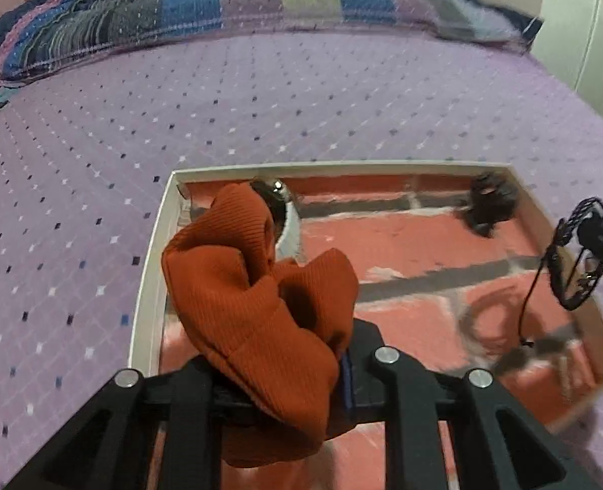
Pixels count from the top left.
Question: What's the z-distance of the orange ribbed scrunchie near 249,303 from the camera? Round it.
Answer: 7 centimeters

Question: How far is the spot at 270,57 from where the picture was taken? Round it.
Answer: 52 centimeters

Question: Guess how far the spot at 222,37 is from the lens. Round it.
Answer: 63 centimeters

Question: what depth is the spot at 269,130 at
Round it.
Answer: 33 centimeters

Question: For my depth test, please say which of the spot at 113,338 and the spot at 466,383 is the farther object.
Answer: the spot at 113,338

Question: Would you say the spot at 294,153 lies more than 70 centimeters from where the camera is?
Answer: no

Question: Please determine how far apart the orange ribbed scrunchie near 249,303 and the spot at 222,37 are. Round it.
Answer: 79 centimeters

